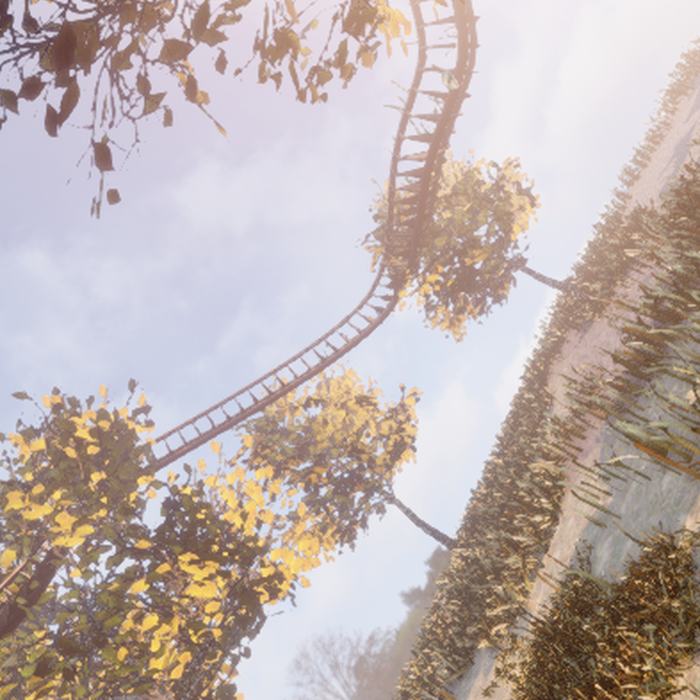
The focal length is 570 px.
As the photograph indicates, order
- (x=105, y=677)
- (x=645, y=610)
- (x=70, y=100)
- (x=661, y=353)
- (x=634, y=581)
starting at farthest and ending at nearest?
(x=105, y=677) > (x=661, y=353) > (x=634, y=581) > (x=645, y=610) > (x=70, y=100)

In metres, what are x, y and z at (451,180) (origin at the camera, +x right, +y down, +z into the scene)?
(5.08, -8.69, 28.32)

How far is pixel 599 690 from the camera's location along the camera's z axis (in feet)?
27.7

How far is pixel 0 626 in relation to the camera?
19307 mm

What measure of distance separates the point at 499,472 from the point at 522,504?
27.9 ft

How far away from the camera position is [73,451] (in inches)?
914

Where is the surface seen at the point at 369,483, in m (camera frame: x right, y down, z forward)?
(0.94, 6.81, 30.97)

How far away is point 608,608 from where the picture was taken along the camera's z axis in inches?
372

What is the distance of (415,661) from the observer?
29.8 metres

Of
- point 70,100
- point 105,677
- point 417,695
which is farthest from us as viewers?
point 417,695

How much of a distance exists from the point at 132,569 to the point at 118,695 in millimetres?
7356

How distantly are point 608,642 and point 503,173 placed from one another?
22066mm

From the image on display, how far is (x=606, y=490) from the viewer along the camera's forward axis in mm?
13488

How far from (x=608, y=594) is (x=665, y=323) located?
742 centimetres

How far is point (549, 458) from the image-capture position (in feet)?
66.2

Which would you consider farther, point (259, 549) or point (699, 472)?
point (259, 549)

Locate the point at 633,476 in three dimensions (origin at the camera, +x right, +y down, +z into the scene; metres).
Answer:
(5.64, 2.44, 12.02)

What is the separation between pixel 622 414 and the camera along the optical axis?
15.1 meters

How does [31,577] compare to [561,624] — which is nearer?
[561,624]

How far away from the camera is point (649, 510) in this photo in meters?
10.3

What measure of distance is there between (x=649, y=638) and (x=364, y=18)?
8.90 meters

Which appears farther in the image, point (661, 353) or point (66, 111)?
point (661, 353)

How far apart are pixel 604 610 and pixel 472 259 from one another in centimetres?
1920
